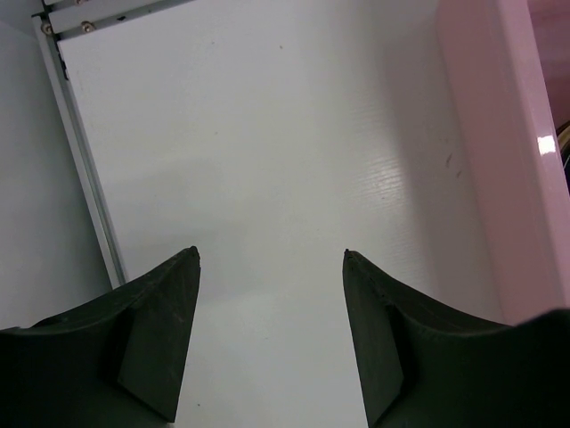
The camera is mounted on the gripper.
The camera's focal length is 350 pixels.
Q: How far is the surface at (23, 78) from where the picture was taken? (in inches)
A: 14.9 inches
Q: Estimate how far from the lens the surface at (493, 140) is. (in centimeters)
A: 26.1 centimeters
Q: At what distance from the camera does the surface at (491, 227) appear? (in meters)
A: 0.322 meters
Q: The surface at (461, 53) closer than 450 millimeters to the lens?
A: yes
